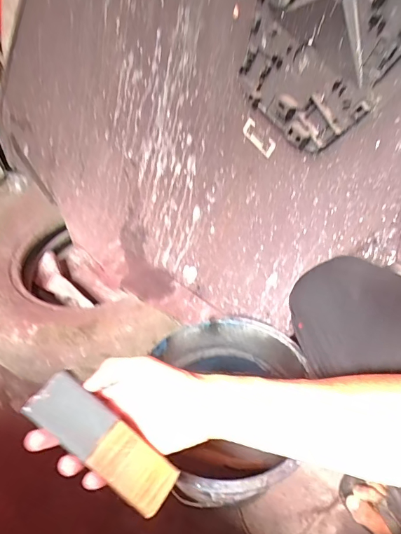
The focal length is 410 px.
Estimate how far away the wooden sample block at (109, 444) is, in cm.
39.9
